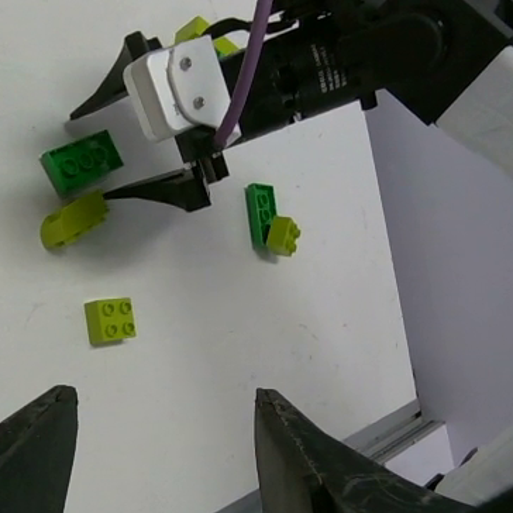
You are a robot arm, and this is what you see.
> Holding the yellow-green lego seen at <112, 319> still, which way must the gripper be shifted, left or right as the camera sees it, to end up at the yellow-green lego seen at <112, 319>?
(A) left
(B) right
A
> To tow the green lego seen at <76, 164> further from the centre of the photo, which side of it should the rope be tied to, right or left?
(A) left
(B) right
A
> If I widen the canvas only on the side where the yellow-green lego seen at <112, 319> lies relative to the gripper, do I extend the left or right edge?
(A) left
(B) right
A
